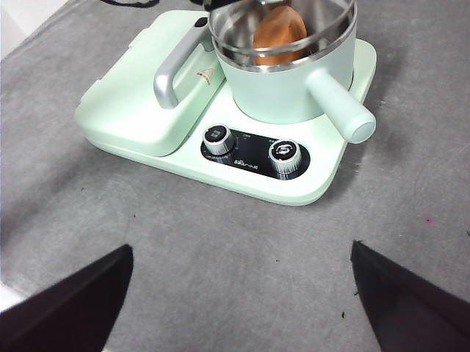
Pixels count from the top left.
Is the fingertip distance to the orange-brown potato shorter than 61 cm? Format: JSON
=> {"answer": true}
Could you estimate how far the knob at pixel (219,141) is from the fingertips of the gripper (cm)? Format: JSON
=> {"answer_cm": 26.9}
